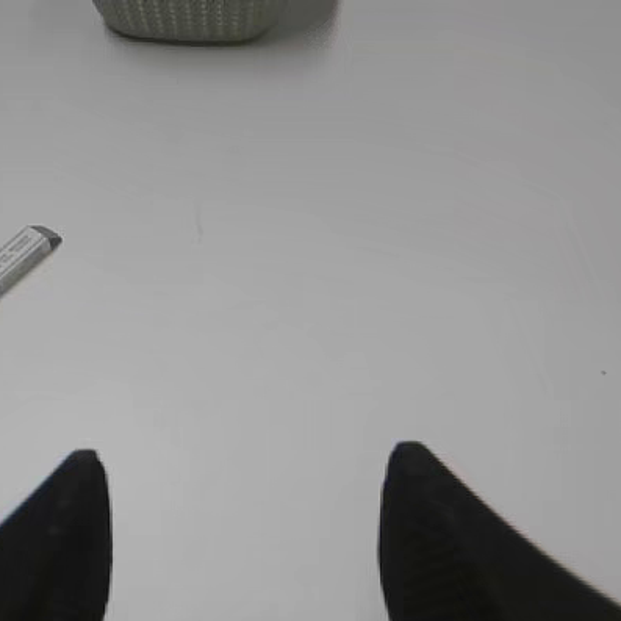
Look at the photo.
Determine if the end effector, advanced 76 centimetres along its pointing direction, would still be short of the basket at (213, 22).
A) Yes
B) No
B) No
is the basket at (213, 22) left of the jaws
A) Yes
B) No
A) Yes
Please report the up or down distance, in the wrist camera image, between the gripper's pointing line and the basket at (213, 22).
A) up by 6 centimetres
B) down by 6 centimetres
A) up by 6 centimetres
